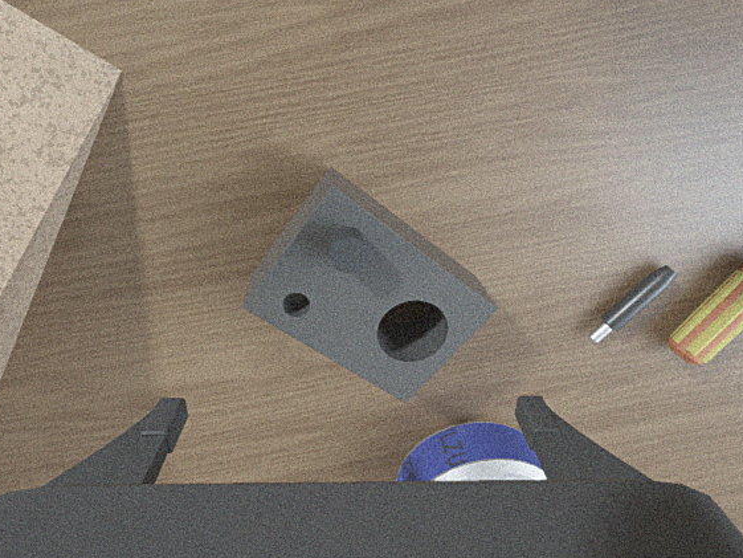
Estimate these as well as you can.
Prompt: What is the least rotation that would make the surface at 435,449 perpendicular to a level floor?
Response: 0 deg

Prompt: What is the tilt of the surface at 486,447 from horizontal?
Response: 90 deg

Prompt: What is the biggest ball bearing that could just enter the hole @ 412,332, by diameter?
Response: 2.9 cm

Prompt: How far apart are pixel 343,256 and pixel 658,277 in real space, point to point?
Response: 15.5 cm

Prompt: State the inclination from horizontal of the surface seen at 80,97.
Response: 20 deg

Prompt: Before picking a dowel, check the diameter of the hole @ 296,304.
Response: 1.1 cm

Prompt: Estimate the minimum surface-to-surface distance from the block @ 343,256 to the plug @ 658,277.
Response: 6.8 cm

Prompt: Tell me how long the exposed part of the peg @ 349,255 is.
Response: 1.1 cm

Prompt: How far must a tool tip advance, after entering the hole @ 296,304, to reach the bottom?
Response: 0.8 cm

